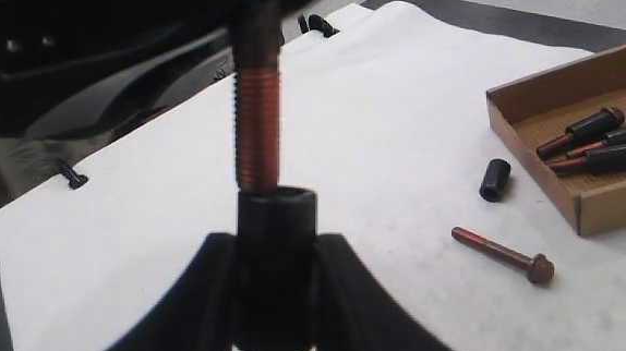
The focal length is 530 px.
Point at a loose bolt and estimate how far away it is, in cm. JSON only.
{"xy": [503, 254], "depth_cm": 37.7}
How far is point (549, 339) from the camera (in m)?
0.328
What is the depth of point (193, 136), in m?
0.670
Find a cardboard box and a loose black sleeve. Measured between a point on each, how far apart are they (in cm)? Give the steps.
Cardboard box: at (540, 174), depth: about 41.3 cm
Loose black sleeve: at (494, 179), depth: about 42.7 cm
Gap across the image: about 3.0 cm
Depth gap = 42.7 - 41.3 = 1.4 cm
Distance = sqrt(gap across the image^2 + depth gap^2) = sqrt(3.0^2 + 1.4^2) = 3.3 cm
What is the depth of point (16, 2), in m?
0.121
